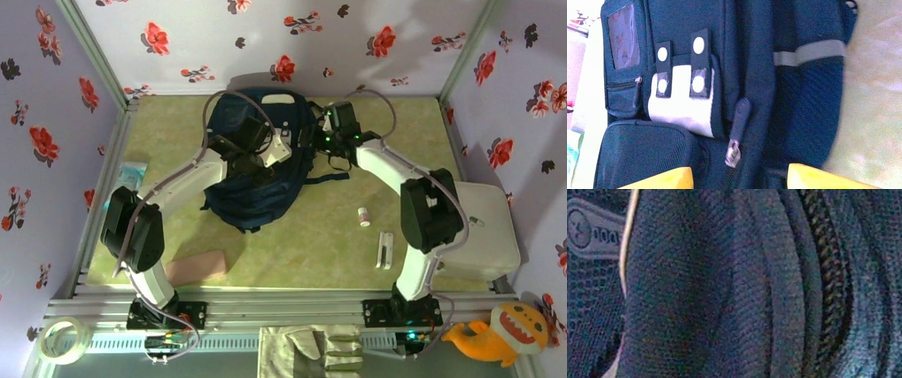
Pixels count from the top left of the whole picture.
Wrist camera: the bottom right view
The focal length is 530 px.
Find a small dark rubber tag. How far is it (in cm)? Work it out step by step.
Position in the image: (593, 227)
Edges: (586, 258), (594, 206)
Apparent size = sqrt((594 - 586)^2 + (258 - 206)^2) = 53 px
True size ≈ 1.3 cm
Distance from the camera = focal length * true size / apparent size = 530 * 1.3 / 53 = 13.0 cm
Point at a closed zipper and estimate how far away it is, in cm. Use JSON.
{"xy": [828, 254], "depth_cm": 8.6}
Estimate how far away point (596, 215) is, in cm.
12.8
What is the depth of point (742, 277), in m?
0.08
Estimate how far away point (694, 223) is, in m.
0.11
